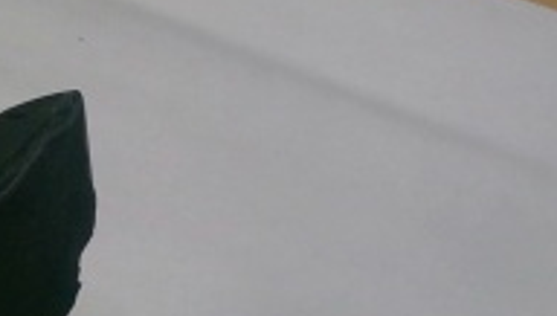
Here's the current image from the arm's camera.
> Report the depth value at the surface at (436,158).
11 in from the camera.
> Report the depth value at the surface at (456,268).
9 in from the camera.
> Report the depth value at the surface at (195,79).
11 in from the camera.
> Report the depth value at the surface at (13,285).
3 in from the camera.
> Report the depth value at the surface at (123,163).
9 in from the camera.
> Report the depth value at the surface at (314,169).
10 in from the camera.
